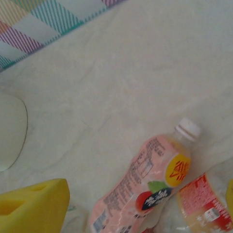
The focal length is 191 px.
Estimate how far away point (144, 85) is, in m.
0.336
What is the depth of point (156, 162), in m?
0.223
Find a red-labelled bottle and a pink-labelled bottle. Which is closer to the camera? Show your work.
Red-labelled bottle: at (205, 206), depth ≈ 19.2 cm
Pink-labelled bottle: at (137, 194), depth ≈ 23.3 cm
Comparison: 19.2 < 23.3
Closer to the camera: red-labelled bottle
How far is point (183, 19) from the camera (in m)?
0.321
